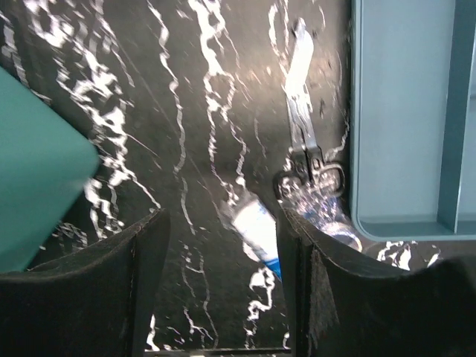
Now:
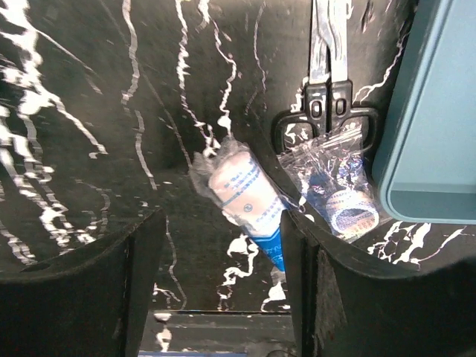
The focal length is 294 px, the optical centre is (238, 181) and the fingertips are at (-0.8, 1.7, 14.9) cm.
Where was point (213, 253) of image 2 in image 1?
[238, 288]
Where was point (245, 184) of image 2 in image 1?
[256, 218]
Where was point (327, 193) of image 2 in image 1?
[317, 225]
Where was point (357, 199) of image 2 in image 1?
[338, 226]
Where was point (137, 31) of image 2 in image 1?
[185, 130]
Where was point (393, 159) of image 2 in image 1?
[354, 193]
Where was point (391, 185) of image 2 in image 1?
[358, 212]
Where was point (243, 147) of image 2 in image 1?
[254, 195]
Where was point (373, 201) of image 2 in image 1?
[351, 228]
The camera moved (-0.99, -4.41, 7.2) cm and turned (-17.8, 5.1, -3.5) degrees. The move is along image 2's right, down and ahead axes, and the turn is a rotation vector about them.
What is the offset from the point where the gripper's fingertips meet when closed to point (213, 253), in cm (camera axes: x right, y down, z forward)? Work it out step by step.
In image 1: (238, 288)
Lens distortion: small
Without the rotation = (238, 288) rotated by (17.8, -5.1, 3.5) degrees = (209, 192)
Disparity in y = 192 - 253 = -61 px
Pixels from centre = 192 - 181 = 11 px
Depth = (focal length * move down - pixels from centre * move ahead) / disparity = (294 * (-4.41) - 11 * 7.2) / (-61) = (-1296.54 - 79.2) / (-61) = -1375.74 / (-61) = 22.6 cm
Right of the camera = (x - centre x) * depth / focal length = (213 - 238) * 22.6 / 294 = -1.9 cm
Down from the camera = (y - centre y) * depth / focal length = (253 - 181) * 22.6 / 294 = 5.5 cm
Offset = (right, down, depth) - fingertips = (-1.9, 5.5, 22.6) - (-0.8, 1.7, 14.9) = (-1.1, 3.8, 7.7) cm
Between the fingers? no
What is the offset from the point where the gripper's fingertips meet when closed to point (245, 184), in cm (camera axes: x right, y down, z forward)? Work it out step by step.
In image 1: (256, 218)
Lens distortion: small
Without the rotation = (256, 218) rotated by (17.8, -5.1, 3.5) degrees = (230, 126)
Disparity in y = 126 - 184 = -58 px
Pixels from centre = 126 - 181 = -55 px
Depth = (focal length * move down - pixels from centre * move ahead) / disparity = (294 * (-4.41) - (-55) * 7.2) / (-58) = (-1296.54 - (-396)) / (-58) = -900.54 / (-58) = 15.5 cm
Right of the camera = (x - centre x) * depth / focal length = (245 - 238) * 15.5 / 294 = 0.4 cm
Down from the camera = (y - centre y) * depth / focal length = (184 - 181) * 15.5 / 294 = 0.2 cm
Offset = (right, down, depth) - fingertips = (0.4, 0.2, 15.5) - (-0.8, 1.7, 14.9) = (1.2, -1.5, 0.6) cm
Between the fingers? no
